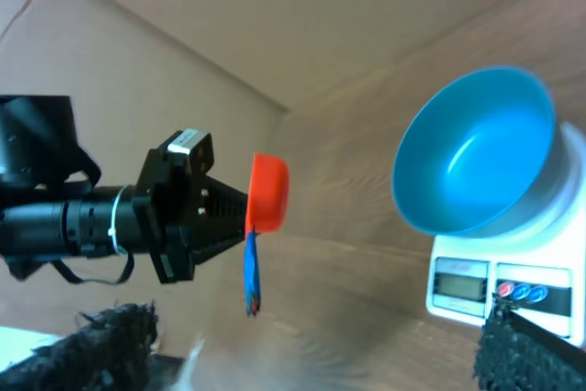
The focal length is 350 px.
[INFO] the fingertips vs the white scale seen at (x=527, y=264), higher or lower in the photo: Lower.
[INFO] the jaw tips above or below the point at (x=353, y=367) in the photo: Above.
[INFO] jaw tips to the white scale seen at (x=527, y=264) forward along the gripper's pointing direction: 19 centimeters.
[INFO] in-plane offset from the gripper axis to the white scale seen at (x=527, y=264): 18 centimeters right, 12 centimeters down.
